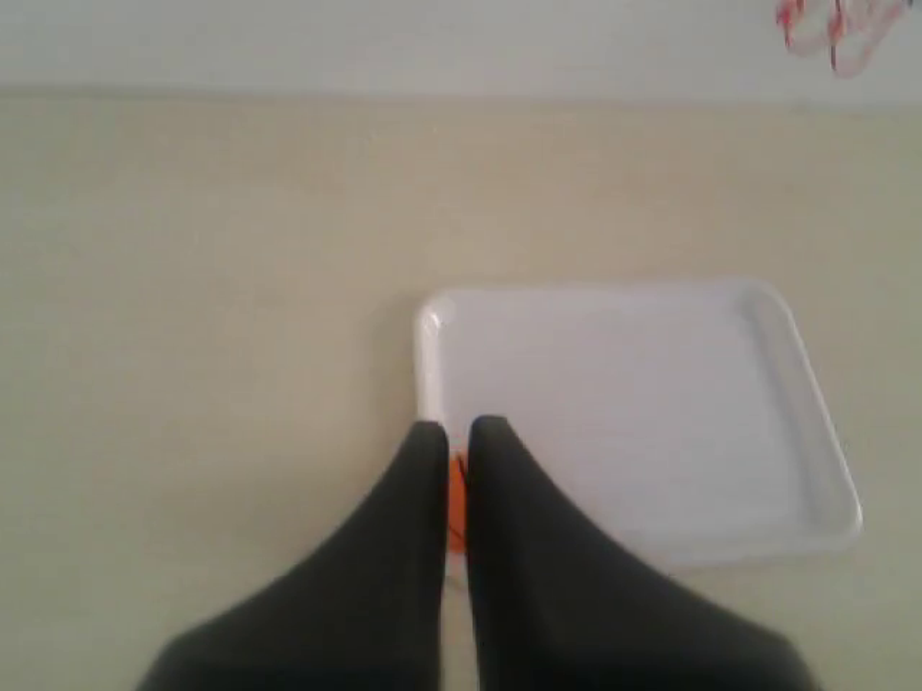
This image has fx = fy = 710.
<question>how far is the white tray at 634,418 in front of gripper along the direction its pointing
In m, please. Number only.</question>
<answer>0.31</answer>
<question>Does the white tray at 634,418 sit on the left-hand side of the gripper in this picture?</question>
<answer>Nope</answer>
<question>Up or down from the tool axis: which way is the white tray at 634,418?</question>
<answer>down</answer>
